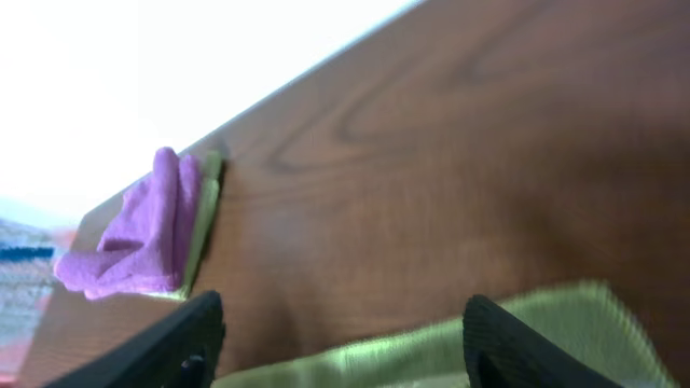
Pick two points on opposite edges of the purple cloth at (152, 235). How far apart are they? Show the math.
Physical size ≈ 16.4 cm
Edge pixels: (97, 297), (200, 183)
Size in the image = √((200 - 97)² + (297 - 183)²) = 154 px
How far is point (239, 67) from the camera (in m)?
0.400
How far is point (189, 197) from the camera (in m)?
0.374
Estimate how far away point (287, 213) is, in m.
0.307
